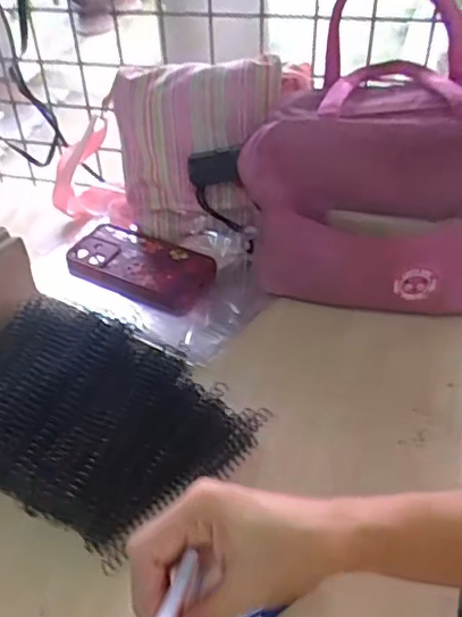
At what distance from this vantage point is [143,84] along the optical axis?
724 mm

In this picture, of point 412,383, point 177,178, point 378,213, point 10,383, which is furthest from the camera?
point 177,178

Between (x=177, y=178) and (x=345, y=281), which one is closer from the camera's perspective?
(x=345, y=281)

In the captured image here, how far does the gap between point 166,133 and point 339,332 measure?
286 mm

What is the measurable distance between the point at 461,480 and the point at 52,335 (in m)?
0.371

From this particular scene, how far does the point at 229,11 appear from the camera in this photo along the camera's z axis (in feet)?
2.411

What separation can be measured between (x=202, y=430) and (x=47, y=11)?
0.557 m

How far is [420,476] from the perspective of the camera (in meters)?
0.540

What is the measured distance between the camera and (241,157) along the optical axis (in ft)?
2.219

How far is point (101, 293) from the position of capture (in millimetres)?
718

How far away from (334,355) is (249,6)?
1.267 ft

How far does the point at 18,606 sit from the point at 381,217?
473 millimetres

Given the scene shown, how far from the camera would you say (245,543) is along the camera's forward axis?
12.05 inches

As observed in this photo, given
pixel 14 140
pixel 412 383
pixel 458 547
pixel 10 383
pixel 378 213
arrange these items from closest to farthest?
pixel 458 547
pixel 10 383
pixel 412 383
pixel 378 213
pixel 14 140

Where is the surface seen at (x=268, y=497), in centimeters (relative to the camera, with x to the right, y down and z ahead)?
(1.9, 9.8, 32.7)

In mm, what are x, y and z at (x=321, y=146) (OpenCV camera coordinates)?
(80, -145, 607)

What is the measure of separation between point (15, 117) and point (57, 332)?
0.434 metres

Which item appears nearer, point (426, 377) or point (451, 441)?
point (451, 441)

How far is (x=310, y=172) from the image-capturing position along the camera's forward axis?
63.0 centimetres

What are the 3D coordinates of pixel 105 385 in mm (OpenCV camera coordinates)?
(-107, 66, 531)

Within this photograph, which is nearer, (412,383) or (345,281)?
(412,383)

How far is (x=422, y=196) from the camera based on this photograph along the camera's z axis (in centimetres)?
62.0

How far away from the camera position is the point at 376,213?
64.4 centimetres
